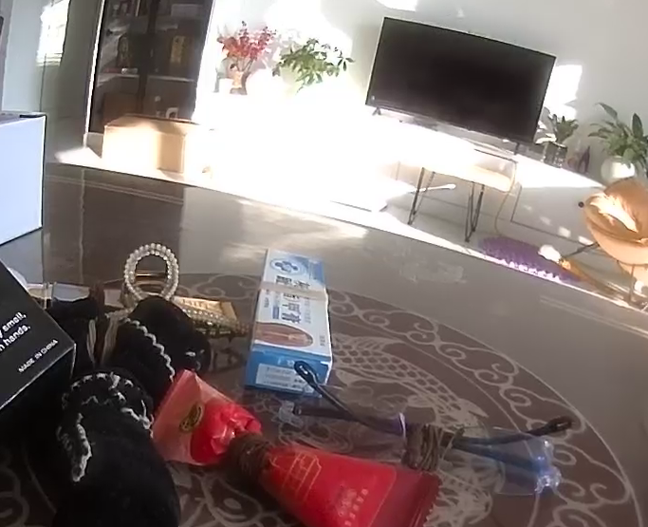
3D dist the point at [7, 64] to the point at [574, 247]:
4.08 meters
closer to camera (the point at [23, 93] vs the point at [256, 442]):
the point at [256, 442]
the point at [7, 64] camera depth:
3.83 meters
